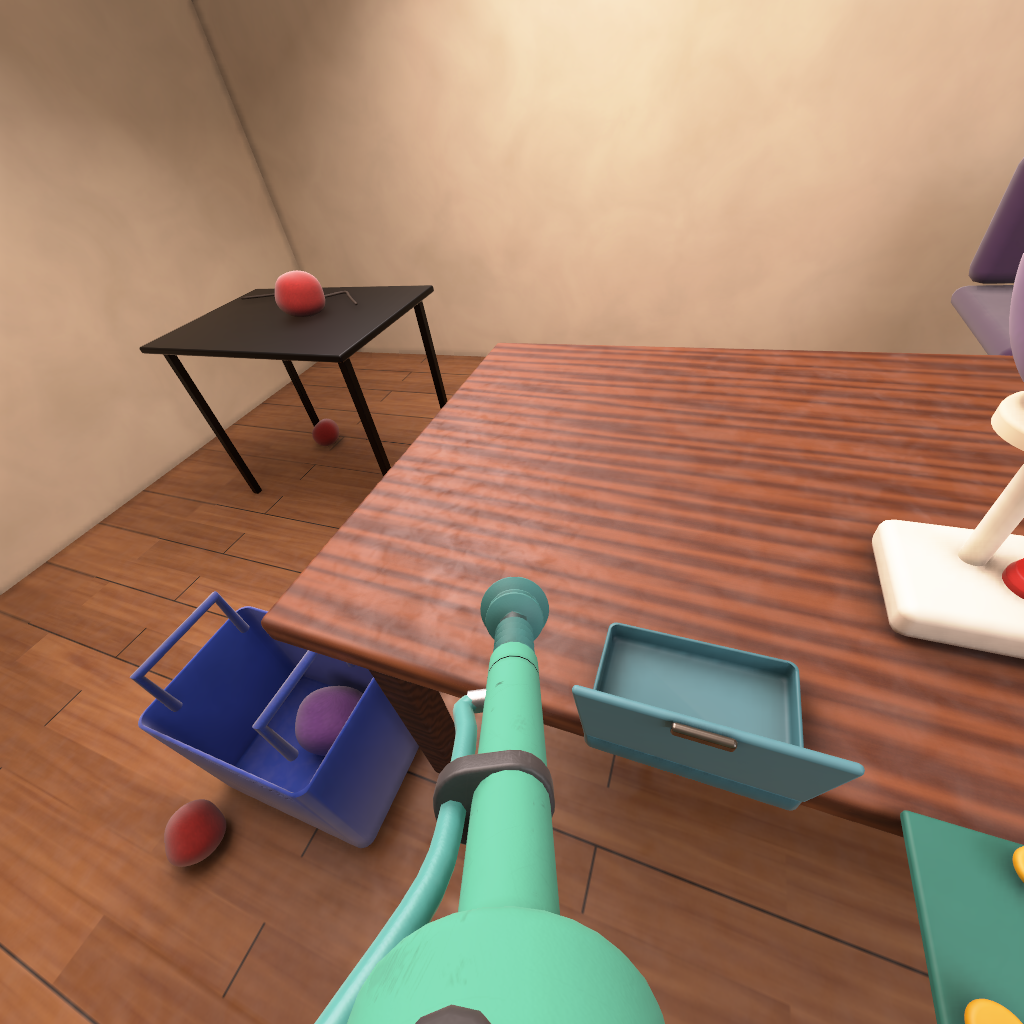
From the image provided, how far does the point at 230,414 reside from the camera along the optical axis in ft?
8.888

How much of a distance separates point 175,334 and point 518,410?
4.962 ft

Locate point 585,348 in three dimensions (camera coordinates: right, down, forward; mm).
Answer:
(187, -415, 1201)

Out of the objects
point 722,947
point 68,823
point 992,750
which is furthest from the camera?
point 68,823

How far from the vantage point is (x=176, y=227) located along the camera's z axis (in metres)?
2.302

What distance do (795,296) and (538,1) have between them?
158.3cm

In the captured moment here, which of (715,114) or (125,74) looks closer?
(715,114)

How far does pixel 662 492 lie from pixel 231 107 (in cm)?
317.6

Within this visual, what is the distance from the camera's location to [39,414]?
75.88 inches

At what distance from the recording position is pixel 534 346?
49.23 inches

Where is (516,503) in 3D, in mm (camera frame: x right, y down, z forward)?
(8, -14, 797)

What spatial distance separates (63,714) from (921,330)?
354.5cm

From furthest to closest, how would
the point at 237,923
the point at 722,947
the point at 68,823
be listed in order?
the point at 68,823 > the point at 237,923 > the point at 722,947

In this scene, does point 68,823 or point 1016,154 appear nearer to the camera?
point 68,823

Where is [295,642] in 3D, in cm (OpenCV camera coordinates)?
(-31.1, 18.7, 67.8)

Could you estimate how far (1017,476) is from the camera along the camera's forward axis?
0.471 metres

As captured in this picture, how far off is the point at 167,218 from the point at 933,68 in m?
3.140

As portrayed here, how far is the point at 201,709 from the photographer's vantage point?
3.710ft

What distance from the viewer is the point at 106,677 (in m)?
1.531

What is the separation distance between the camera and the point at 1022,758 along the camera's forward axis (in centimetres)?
43.9

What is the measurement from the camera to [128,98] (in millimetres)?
2049

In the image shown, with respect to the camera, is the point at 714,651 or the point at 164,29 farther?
the point at 164,29

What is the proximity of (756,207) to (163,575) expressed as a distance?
285.8 centimetres
